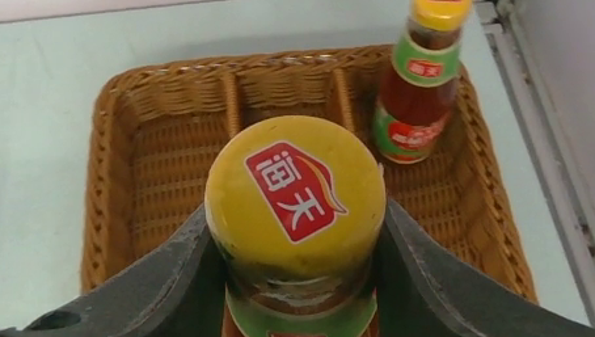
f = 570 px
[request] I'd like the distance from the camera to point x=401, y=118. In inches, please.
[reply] It's roughly 15.6 inches from the lens.
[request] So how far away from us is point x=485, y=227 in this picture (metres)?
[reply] Point x=485, y=227 sits about 0.409 metres away.
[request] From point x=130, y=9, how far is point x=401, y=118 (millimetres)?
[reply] I get 312 millimetres.
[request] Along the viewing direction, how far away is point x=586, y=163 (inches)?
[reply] It's roughly 20.5 inches from the lens.
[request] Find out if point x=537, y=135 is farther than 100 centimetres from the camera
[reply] no
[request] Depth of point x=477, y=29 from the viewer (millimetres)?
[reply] It's about 549 millimetres away.
